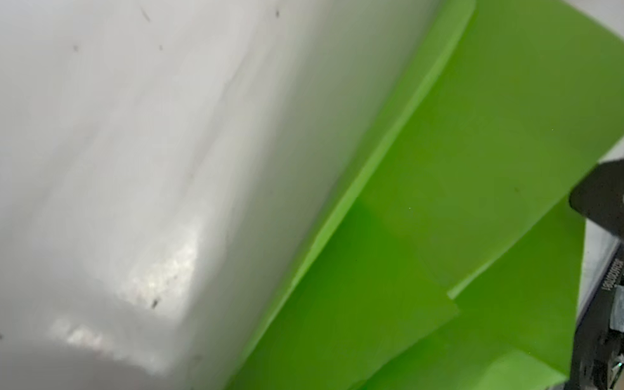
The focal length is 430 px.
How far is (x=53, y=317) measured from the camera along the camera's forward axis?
0.075 meters

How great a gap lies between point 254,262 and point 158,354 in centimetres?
3.2

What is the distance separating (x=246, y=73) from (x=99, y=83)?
0.036 m

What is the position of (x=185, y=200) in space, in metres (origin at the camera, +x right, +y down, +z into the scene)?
(-0.029, 0.001, 0.093)

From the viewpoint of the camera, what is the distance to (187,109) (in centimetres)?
9.0

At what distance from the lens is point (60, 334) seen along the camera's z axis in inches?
3.01

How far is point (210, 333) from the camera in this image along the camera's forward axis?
0.343 feet

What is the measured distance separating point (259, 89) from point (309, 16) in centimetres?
2.5

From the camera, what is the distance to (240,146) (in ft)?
0.338

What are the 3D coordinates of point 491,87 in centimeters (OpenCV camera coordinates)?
(5.5, -3.3, 15.1)

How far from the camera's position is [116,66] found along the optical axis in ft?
0.251

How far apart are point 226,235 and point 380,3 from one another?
8.3 cm

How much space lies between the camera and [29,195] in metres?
0.068

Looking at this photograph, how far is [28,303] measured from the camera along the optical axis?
0.071m

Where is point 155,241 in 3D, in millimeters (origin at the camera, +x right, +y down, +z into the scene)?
(-35, 10, 89)

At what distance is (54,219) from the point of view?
0.072 m

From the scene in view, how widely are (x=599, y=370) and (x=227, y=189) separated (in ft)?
1.267
